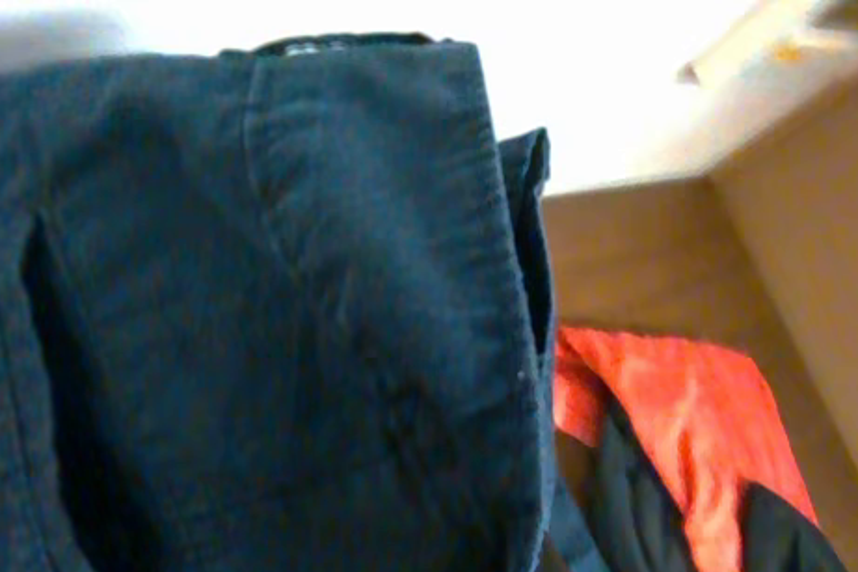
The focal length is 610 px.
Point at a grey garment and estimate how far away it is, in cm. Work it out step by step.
Location: (637, 520)
Endpoints: (606, 557), (682, 526)
Span in the image = √((682 - 606)² + (557 - 526)²) = 82 px
Actual span ≈ 4.8 cm
Distance from the camera = focal length · actual span / span in the image = 610 · 4.8 / 82 = 35.7 cm
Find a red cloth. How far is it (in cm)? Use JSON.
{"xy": [689, 390], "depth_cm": 39.7}
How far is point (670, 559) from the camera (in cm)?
34.4
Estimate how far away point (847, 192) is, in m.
0.49
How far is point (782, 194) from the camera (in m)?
0.54
